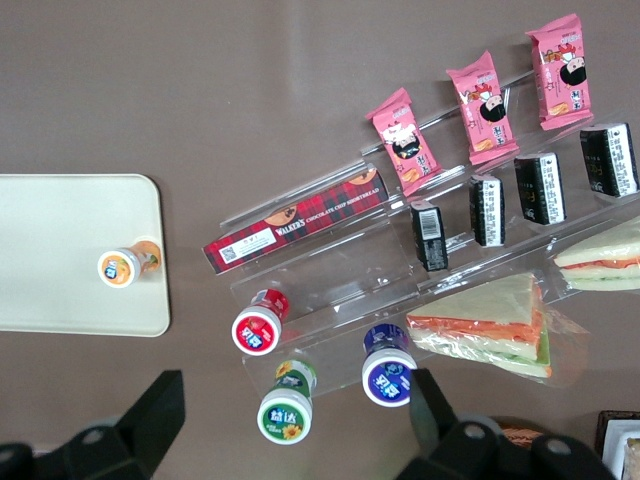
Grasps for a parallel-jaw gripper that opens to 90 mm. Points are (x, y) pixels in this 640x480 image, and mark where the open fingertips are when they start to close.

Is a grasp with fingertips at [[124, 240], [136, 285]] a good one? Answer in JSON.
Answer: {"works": true}

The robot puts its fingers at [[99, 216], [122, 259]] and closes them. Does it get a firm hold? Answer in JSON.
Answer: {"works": false, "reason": "finger_hits_object"}

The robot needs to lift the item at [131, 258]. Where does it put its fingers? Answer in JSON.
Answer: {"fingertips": [[117, 241], [140, 285]]}

